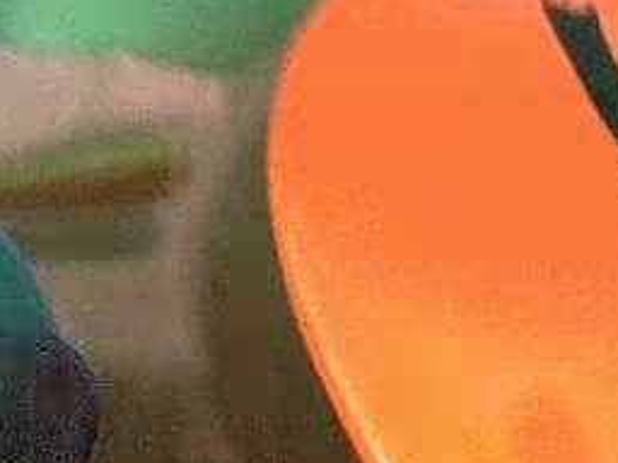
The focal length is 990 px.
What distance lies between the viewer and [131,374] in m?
0.21

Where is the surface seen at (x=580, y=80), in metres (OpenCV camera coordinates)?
(0.064, -0.035, 0.233)

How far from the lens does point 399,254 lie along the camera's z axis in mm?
162

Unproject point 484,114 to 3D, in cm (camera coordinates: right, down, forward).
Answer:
(3.6, -2.4, 20.6)

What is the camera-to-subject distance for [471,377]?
151 millimetres

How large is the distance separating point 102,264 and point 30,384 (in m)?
0.15

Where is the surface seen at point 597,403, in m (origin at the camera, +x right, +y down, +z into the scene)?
(0.047, 0.028, 0.159)

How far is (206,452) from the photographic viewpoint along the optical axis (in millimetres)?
197

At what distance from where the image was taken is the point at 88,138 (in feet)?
0.92

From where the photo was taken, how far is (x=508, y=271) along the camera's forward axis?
175 millimetres

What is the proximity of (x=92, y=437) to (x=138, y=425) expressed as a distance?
10.0 centimetres

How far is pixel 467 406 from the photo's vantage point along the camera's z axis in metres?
0.14

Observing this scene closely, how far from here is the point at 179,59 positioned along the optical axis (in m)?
0.32

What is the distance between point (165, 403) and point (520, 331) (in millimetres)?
80

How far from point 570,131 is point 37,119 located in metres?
0.15

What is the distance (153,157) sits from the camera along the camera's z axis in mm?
191
